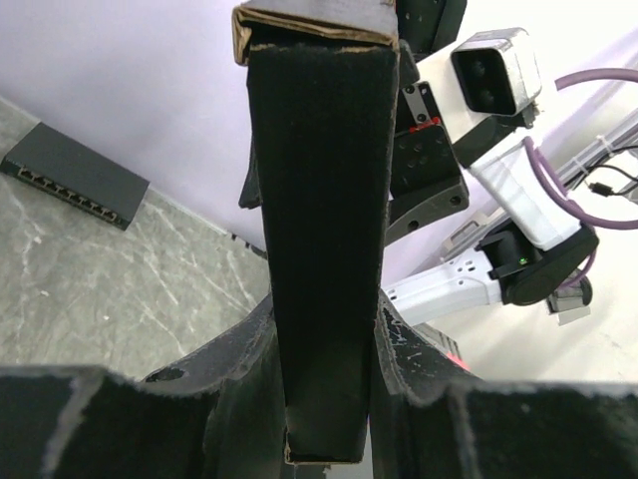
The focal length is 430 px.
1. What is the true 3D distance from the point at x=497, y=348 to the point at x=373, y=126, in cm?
143.6 centimetres
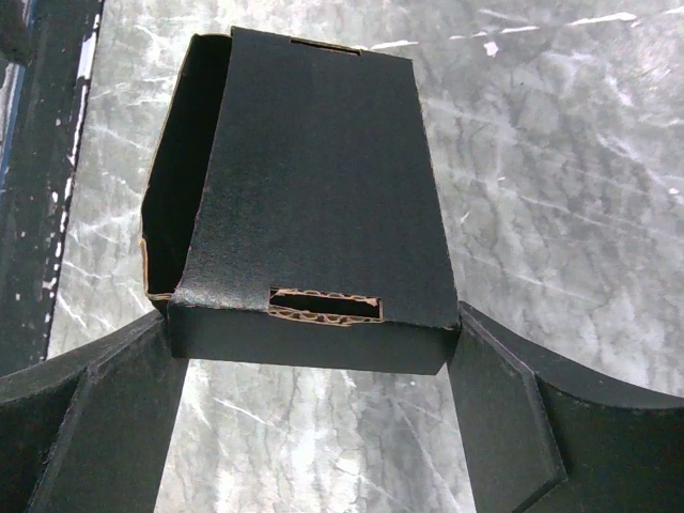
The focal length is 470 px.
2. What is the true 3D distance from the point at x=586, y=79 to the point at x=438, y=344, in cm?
15.9 centimetres
